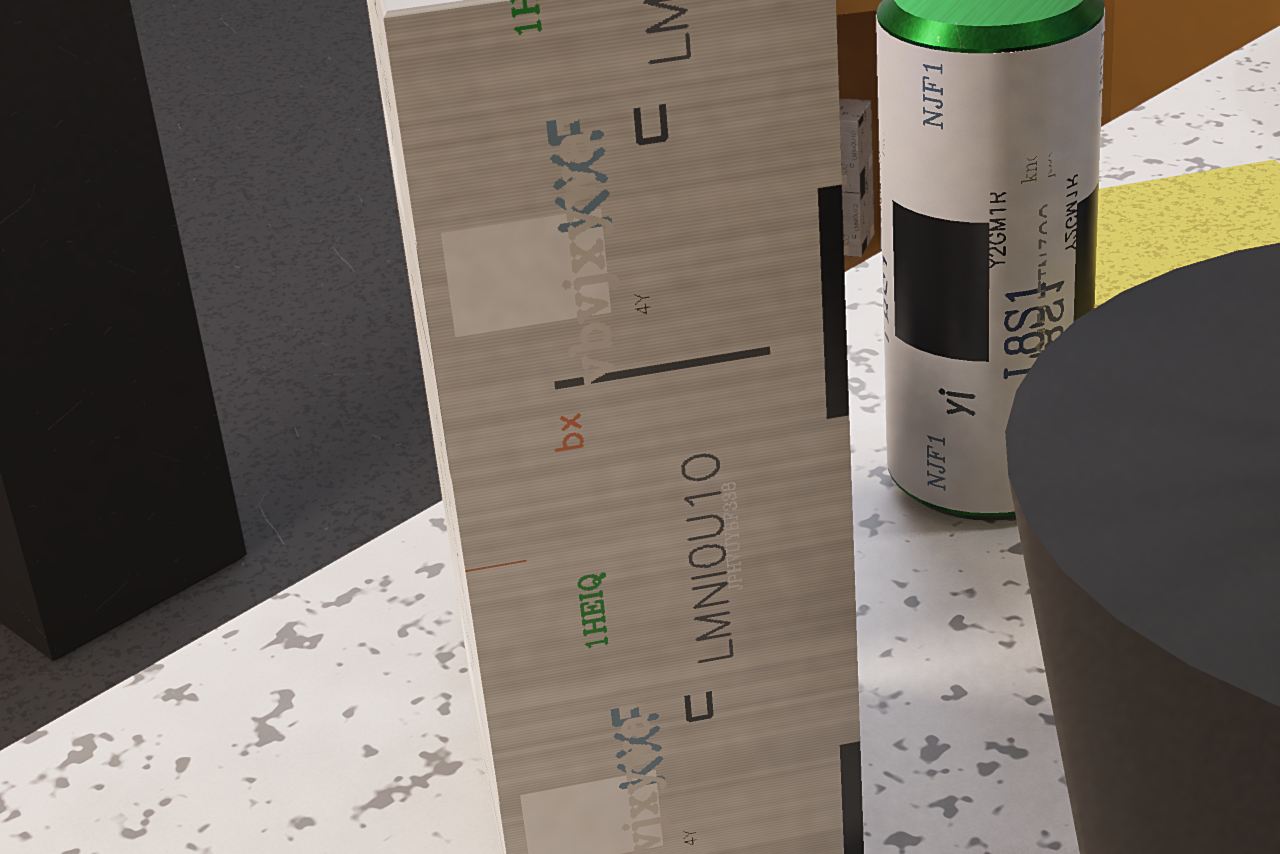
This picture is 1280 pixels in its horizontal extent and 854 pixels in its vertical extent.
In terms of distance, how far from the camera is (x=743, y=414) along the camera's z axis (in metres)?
0.37

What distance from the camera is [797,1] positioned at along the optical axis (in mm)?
333

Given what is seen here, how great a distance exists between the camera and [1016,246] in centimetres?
50.1

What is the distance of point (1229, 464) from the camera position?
1.032 feet

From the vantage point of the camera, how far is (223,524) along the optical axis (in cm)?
192.6

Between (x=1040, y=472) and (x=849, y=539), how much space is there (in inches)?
2.92

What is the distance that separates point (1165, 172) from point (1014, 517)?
0.22 m

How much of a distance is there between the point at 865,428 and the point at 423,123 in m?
0.28

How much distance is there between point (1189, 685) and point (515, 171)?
133 millimetres

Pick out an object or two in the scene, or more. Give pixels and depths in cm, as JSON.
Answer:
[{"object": "can", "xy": [980, 224], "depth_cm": 49.9}]

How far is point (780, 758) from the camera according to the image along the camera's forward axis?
409 millimetres

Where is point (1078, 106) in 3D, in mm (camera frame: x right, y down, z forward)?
(102, -74, 490)

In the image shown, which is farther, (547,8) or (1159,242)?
(1159,242)

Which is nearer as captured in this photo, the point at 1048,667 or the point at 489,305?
the point at 1048,667

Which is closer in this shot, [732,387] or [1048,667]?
[1048,667]

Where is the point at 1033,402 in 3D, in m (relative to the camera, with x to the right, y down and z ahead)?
(0.062, -0.004, 0.334)

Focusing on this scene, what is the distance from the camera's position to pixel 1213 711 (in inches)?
10.88

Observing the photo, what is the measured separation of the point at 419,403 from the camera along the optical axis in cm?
218.2
